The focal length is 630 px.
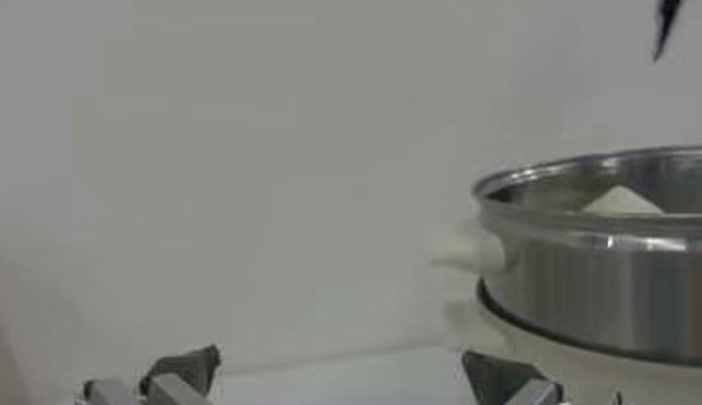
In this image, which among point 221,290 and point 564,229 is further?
point 221,290

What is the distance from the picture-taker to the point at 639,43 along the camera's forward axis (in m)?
0.698

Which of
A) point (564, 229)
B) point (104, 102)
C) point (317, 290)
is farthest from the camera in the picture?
point (317, 290)

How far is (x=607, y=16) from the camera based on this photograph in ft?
2.262

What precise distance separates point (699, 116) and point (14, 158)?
2.453ft

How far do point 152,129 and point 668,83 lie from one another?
56.3 cm

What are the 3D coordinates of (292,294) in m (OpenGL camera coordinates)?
(-0.066, -0.103, -0.704)

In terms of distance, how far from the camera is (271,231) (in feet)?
2.264

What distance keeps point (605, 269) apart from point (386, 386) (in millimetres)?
353

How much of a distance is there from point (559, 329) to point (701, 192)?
246 millimetres

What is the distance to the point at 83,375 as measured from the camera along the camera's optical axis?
2.290 ft

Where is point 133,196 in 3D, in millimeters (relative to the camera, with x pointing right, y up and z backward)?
(-235, 6, -669)

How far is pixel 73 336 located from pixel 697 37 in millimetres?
762

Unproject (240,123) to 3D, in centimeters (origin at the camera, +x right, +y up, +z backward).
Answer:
(-11.8, 8.3, -66.8)

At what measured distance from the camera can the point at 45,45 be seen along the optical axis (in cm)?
63.4

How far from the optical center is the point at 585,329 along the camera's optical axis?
0.341 m

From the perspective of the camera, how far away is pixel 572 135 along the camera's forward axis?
706 millimetres

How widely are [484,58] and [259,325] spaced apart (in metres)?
0.381

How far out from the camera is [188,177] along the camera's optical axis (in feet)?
2.204

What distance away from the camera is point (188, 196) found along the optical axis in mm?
675

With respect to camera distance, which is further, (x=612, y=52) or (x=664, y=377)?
(x=612, y=52)

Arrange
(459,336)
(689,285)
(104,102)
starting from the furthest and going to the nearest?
(104,102)
(459,336)
(689,285)

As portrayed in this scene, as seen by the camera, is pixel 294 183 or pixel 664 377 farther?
pixel 294 183
